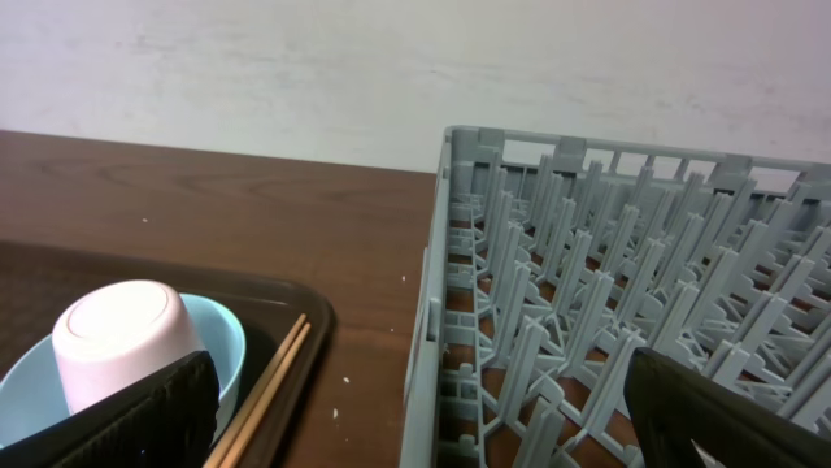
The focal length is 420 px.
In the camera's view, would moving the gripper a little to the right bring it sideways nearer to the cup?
No.
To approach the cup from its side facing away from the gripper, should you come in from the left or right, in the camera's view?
Left.
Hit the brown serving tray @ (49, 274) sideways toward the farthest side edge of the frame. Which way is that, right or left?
Right.
